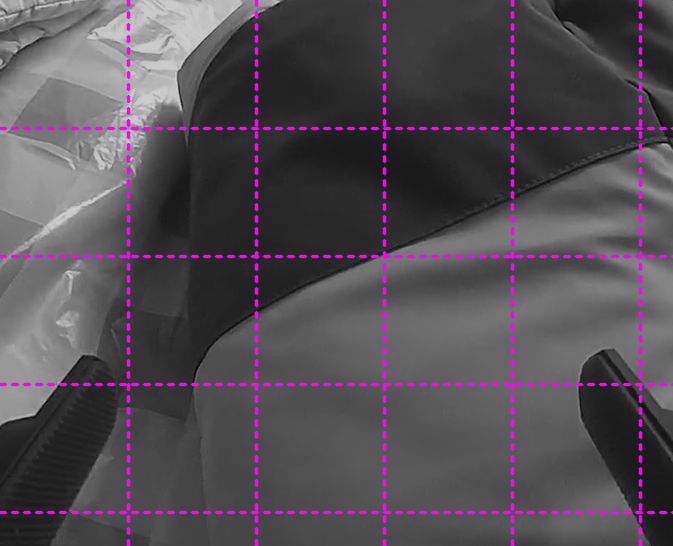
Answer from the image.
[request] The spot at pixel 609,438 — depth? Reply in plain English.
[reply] It's 96 mm away.
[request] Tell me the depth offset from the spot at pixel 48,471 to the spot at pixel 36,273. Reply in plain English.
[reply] My estimate is 153 mm.
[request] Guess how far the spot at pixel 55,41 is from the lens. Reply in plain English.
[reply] I'd say 322 mm.
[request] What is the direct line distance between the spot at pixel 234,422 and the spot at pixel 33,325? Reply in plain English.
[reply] I'd say 131 mm.
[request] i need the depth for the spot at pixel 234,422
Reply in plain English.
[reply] 159 mm or so.
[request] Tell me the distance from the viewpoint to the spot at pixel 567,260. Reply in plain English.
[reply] Estimated at 146 mm.
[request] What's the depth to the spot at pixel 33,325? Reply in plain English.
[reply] Its depth is about 230 mm.
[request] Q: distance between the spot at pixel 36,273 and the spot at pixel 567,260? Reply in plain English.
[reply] Somewhere around 223 mm.
